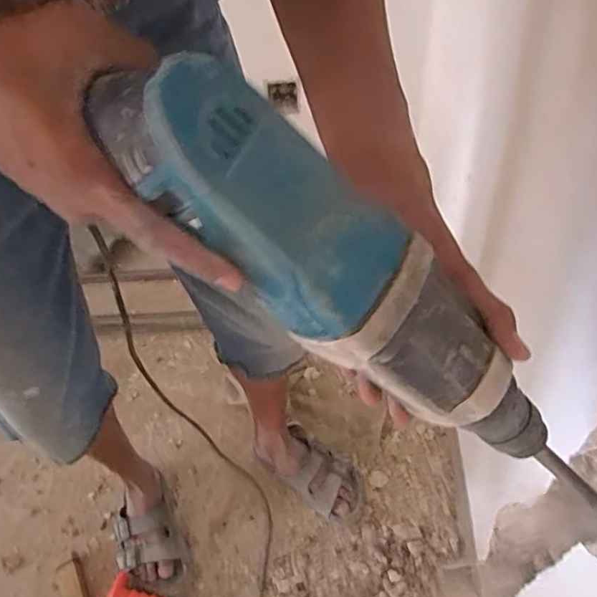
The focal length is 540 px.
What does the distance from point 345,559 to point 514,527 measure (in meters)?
0.366

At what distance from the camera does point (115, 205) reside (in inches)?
9.89

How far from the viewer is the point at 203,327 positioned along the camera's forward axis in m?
1.332

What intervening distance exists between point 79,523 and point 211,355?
459mm

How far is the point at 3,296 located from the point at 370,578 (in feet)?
2.465

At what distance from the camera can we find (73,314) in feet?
2.033

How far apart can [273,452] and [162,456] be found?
0.860 ft

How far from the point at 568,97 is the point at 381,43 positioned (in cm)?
23.0

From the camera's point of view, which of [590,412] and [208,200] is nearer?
[208,200]

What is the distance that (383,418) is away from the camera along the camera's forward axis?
1118mm

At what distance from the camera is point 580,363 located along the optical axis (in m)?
0.471

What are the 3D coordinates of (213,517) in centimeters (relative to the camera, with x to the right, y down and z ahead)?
(-16.7, 43.4, 101.6)

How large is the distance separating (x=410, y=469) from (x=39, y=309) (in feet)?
2.492

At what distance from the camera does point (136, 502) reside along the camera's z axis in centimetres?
95.4

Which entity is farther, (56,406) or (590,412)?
(56,406)

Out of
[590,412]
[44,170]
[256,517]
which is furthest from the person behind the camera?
[256,517]

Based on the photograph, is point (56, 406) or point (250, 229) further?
point (56, 406)

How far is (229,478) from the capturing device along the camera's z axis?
1.065 meters

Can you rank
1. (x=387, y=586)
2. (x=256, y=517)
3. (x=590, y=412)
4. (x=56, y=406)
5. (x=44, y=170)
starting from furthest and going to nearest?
(x=256, y=517) → (x=387, y=586) → (x=56, y=406) → (x=590, y=412) → (x=44, y=170)

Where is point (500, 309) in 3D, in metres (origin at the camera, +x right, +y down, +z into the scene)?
(0.121, 0.010, 0.328)

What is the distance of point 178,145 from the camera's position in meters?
0.216

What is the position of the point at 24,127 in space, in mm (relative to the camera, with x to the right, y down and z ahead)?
(-122, -74, 255)

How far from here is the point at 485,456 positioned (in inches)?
30.30
